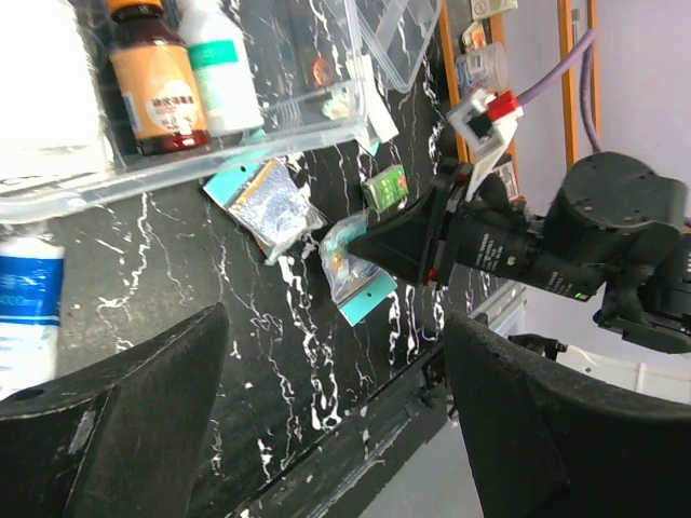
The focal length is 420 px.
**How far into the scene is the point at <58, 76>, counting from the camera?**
21.5 cm

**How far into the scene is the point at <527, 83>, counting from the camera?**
68.0 cm

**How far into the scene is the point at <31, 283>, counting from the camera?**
20.8 cm

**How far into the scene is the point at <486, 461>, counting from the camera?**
10.0 cm

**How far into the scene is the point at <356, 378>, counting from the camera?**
46.3 cm

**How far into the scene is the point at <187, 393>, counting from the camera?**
10.8 cm

